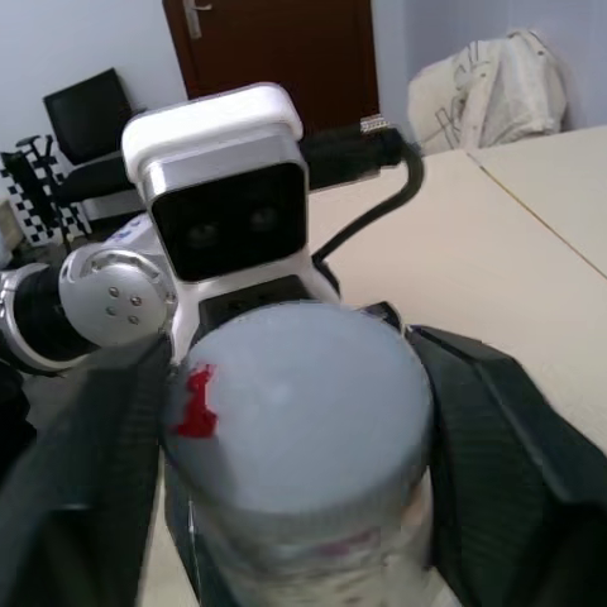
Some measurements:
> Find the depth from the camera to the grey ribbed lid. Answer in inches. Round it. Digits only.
3
